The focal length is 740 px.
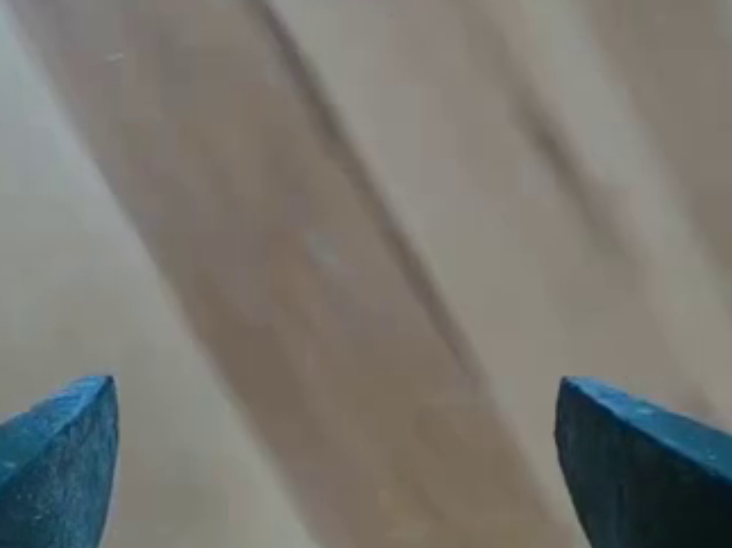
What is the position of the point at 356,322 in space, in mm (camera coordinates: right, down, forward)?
(-2, 9, 144)

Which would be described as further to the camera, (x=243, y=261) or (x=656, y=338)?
(x=656, y=338)

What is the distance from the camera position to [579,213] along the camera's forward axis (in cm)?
15.6

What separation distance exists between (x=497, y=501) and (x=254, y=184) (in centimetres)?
7.9

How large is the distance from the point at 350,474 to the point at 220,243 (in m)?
0.051

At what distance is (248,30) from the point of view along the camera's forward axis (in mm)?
139

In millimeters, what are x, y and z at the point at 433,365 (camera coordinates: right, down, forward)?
(13, 18, 148)

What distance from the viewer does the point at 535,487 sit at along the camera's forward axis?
6.05 inches

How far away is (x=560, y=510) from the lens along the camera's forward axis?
155 mm

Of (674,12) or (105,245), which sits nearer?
(105,245)

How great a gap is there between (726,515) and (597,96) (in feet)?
0.332

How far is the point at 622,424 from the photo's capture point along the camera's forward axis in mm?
93

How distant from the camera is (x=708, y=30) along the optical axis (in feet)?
0.539

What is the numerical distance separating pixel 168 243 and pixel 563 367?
83mm

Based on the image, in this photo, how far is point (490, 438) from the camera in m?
0.151

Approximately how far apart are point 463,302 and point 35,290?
0.082 metres

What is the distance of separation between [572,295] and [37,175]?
0.351 feet

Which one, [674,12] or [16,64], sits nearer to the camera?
[16,64]

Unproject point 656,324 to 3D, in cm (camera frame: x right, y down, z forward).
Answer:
(5.9, 1.1, 16.1)

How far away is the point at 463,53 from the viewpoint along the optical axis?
0.150 metres

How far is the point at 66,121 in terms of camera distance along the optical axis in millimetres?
130
